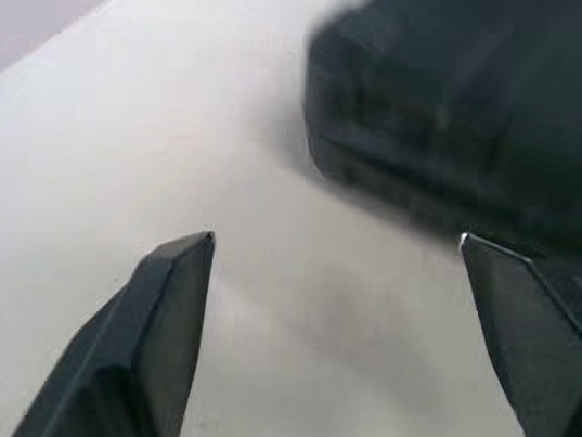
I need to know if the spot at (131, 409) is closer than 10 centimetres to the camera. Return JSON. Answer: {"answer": true}
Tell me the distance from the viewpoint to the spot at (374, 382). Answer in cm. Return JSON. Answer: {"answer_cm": 11.1}
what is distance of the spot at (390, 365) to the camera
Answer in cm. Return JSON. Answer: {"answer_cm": 11.4}
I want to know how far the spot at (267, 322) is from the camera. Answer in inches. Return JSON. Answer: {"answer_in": 4.9}
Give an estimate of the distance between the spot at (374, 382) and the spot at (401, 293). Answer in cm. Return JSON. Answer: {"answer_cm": 3.1}
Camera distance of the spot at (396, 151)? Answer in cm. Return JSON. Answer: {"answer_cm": 14.4}
